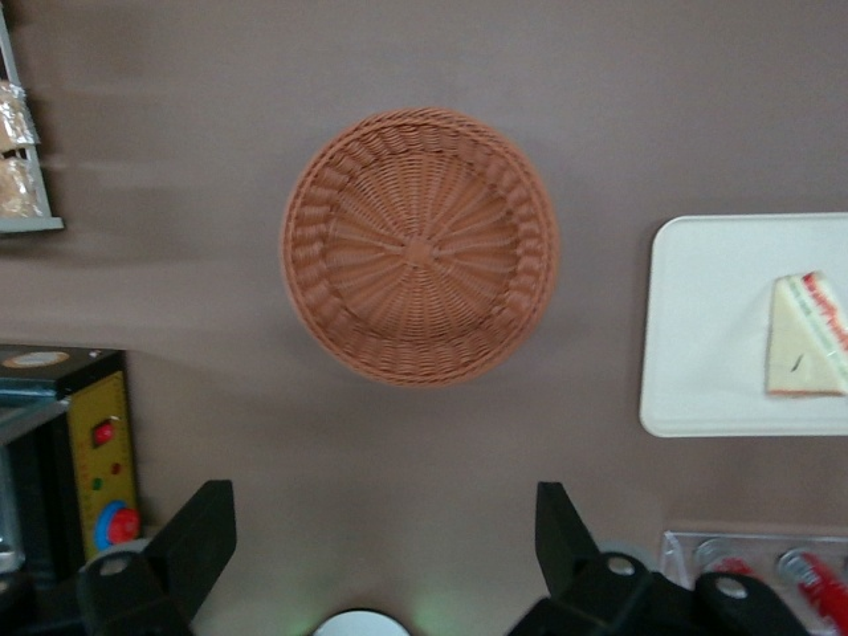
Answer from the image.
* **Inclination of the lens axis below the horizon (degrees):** 78
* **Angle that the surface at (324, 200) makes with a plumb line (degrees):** 37
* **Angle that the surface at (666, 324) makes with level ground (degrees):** 0
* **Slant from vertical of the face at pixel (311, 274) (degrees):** 34
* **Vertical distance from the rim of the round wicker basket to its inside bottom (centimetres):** 4.9
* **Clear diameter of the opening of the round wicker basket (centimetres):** 27.3
